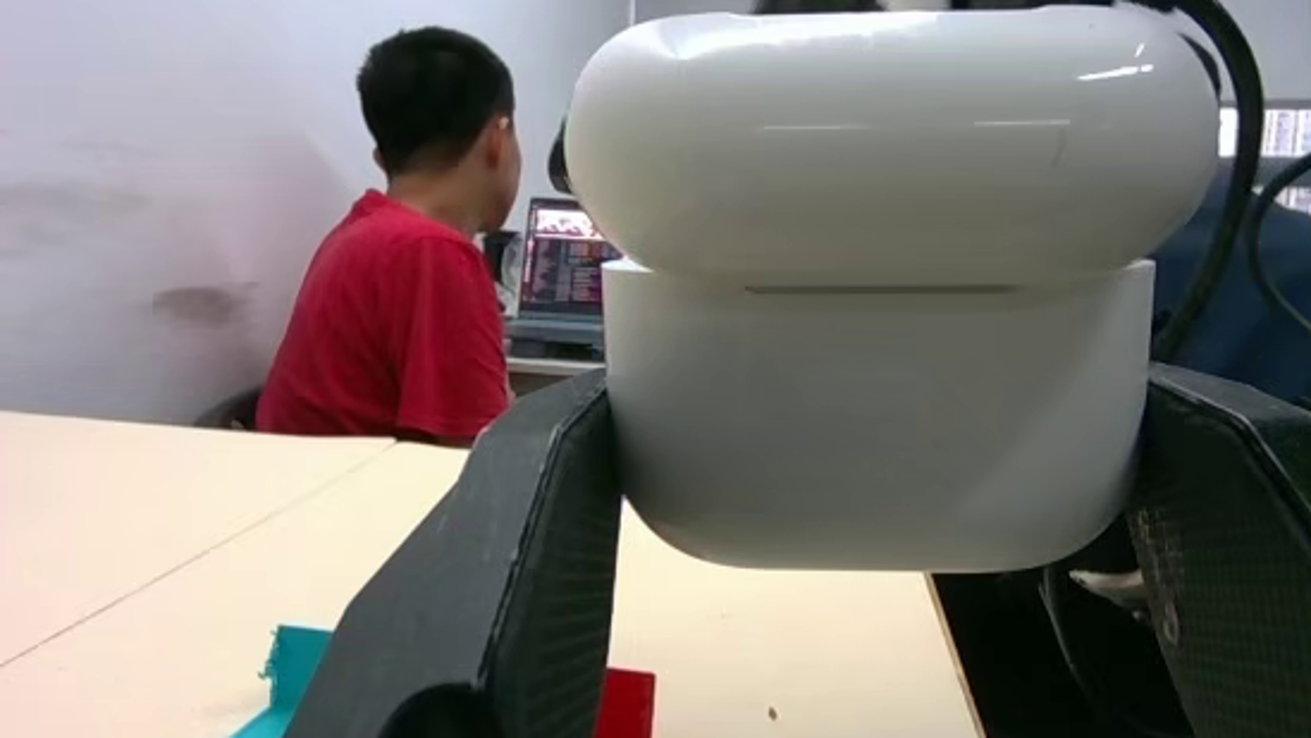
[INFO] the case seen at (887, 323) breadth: 5.1 centimetres.
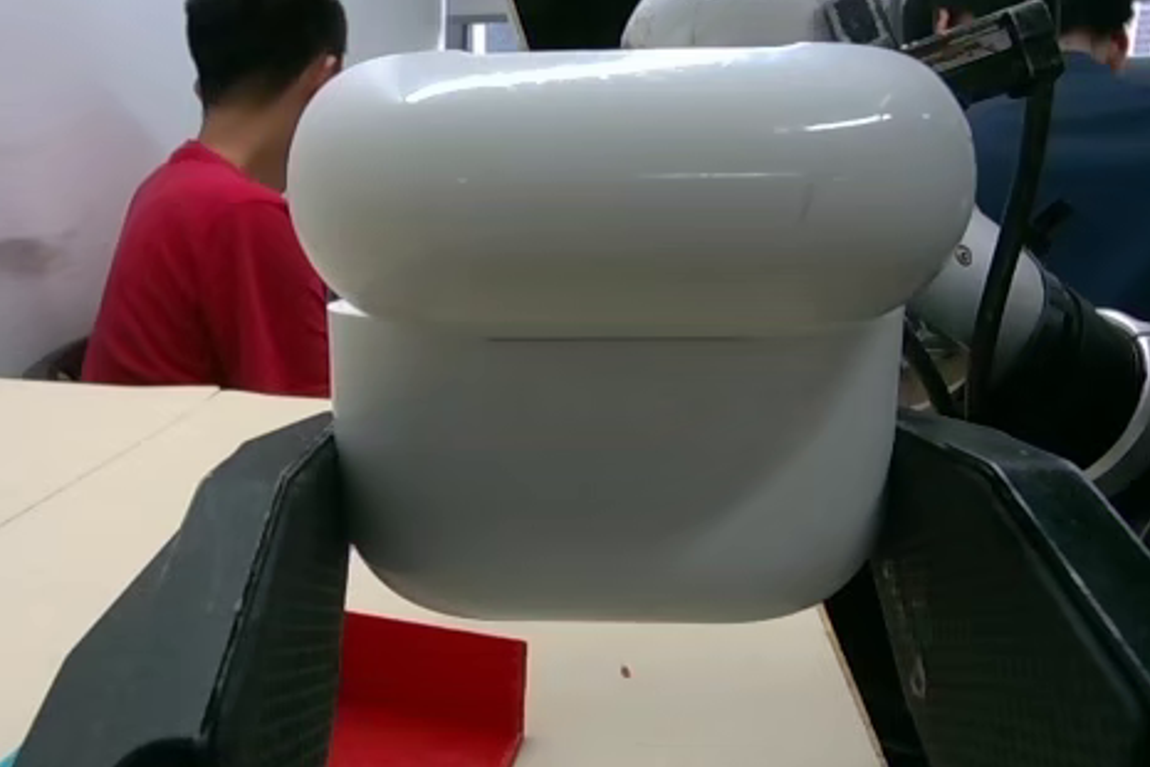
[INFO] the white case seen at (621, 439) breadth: 5.0 centimetres.
